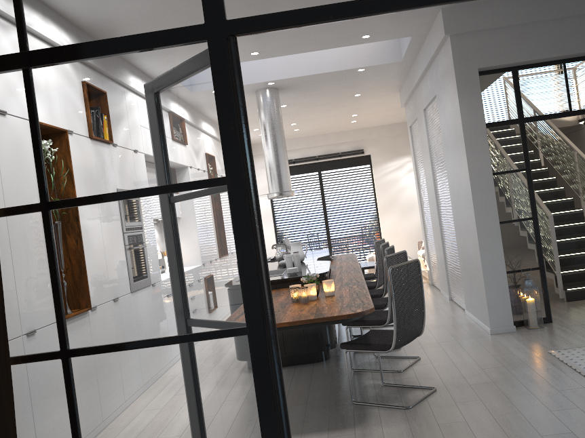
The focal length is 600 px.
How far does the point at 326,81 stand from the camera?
342 inches

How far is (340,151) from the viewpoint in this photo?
14503 millimetres

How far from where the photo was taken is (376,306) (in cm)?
608

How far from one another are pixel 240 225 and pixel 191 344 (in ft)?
1.44

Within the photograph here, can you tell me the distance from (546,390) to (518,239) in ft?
7.58

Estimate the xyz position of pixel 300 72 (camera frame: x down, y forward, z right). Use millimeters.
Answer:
(-1995, 8182, 107)

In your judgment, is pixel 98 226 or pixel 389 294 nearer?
pixel 98 226

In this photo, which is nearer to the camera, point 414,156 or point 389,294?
point 389,294

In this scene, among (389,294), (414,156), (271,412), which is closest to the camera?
(271,412)

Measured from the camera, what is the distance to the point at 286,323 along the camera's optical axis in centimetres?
390

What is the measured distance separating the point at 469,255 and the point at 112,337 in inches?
205

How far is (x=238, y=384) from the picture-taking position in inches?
80.9

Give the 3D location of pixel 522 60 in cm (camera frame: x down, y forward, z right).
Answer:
(-160, 601, 233)

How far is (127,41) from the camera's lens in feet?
6.75

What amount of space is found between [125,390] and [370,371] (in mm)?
3579

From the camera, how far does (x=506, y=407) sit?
4.01m

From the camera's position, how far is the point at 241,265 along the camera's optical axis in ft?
6.69

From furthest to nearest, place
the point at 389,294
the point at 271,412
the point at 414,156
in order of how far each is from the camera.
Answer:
the point at 414,156 > the point at 389,294 > the point at 271,412

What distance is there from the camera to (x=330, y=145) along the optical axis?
47.6 feet

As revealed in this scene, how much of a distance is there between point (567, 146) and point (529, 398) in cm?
581

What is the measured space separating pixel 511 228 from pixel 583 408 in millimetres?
2719

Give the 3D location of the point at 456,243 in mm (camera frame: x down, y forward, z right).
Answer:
(308, 7438, 2040)
